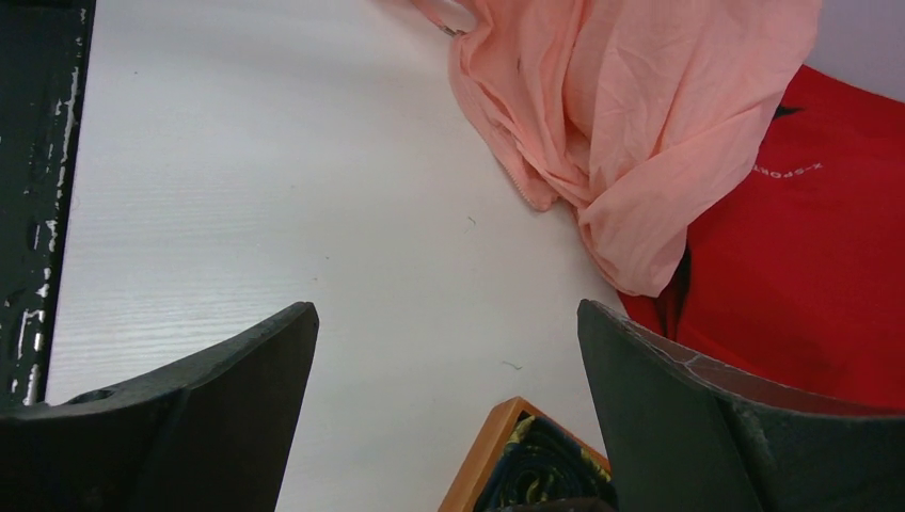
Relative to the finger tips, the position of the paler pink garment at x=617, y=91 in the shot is higher.
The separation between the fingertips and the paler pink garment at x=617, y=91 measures 28.5 centimetres.
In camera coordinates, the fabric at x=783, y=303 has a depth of 30.2 centimetres.
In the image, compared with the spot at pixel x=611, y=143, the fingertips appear lower.
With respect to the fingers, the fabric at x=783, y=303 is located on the right.
